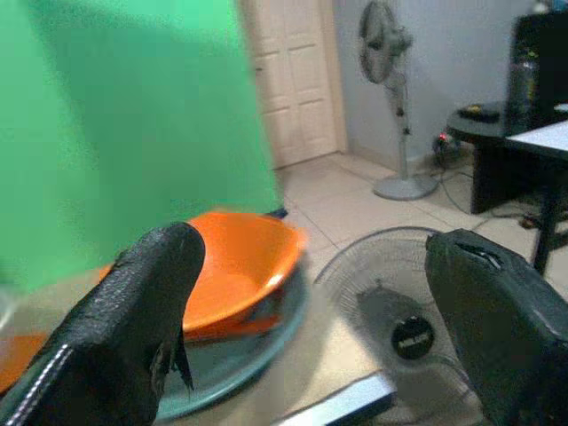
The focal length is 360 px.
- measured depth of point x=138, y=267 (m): 0.070
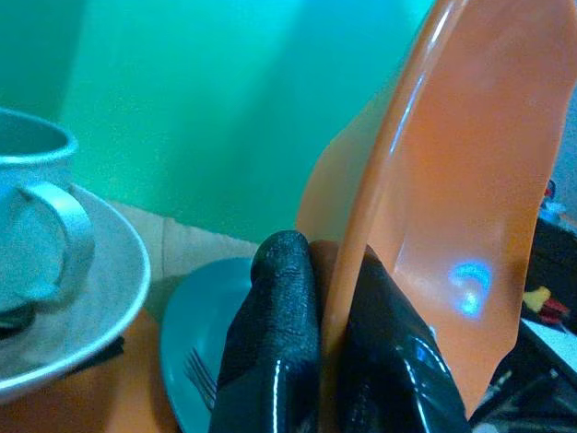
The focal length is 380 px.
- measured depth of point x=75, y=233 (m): 0.160
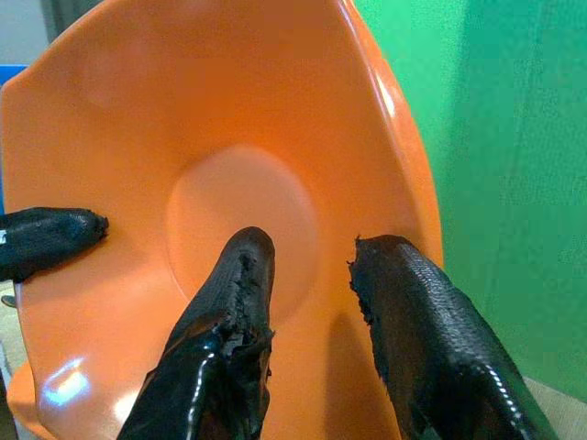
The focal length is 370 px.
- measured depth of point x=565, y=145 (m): 0.278
